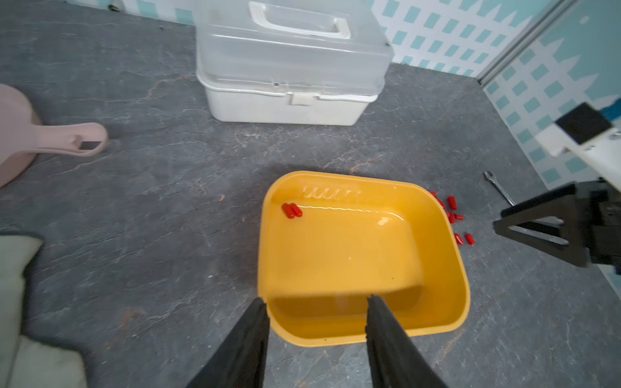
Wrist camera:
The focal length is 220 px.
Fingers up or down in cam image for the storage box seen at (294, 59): up
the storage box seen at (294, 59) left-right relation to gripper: left
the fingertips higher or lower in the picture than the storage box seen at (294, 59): lower
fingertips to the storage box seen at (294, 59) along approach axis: 9.6in
